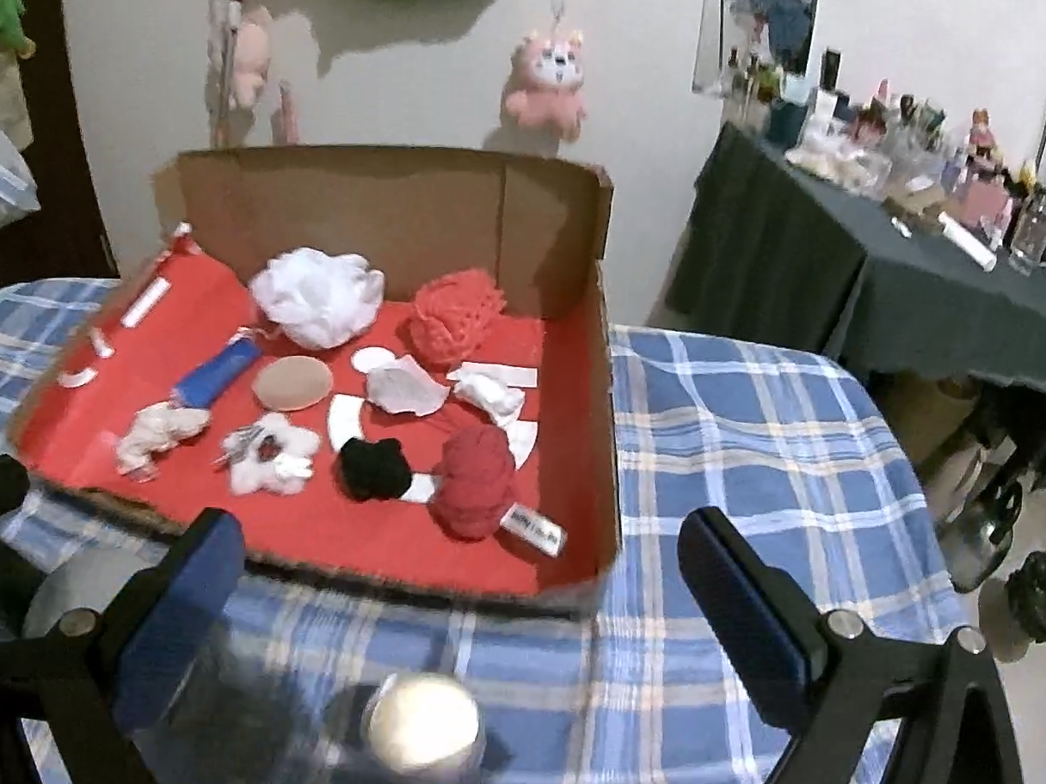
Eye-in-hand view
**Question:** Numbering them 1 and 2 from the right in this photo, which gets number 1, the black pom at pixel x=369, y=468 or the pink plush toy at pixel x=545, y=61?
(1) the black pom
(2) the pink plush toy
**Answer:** (2) the pink plush toy

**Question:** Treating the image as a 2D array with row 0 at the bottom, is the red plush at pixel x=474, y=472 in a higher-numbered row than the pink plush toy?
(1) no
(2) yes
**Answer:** (1) no

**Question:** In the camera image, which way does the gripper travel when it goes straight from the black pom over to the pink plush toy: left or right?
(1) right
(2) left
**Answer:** (1) right

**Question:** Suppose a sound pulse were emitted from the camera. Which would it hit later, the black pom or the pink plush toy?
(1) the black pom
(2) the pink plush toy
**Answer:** (2) the pink plush toy

